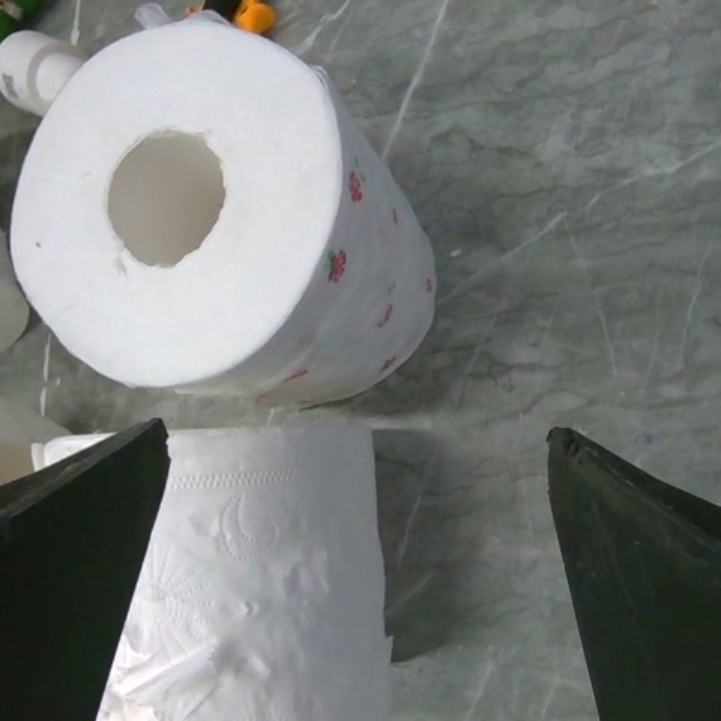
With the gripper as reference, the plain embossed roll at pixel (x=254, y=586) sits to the left.
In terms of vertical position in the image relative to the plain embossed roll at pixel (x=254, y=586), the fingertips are further up.
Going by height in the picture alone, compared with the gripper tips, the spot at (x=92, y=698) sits lower.
